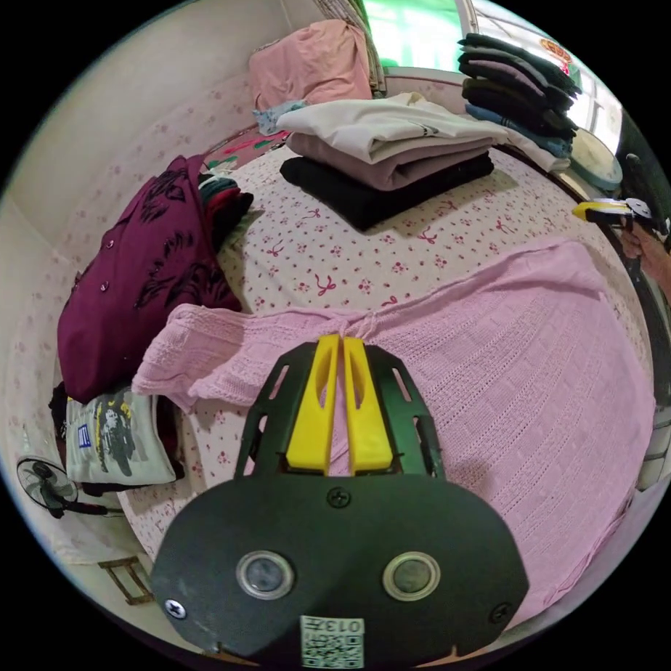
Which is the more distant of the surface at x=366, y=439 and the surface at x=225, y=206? the surface at x=225, y=206
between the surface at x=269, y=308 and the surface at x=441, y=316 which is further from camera the surface at x=269, y=308
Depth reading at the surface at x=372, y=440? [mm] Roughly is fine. 66 millimeters
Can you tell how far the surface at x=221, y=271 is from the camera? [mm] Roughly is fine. 225 millimeters
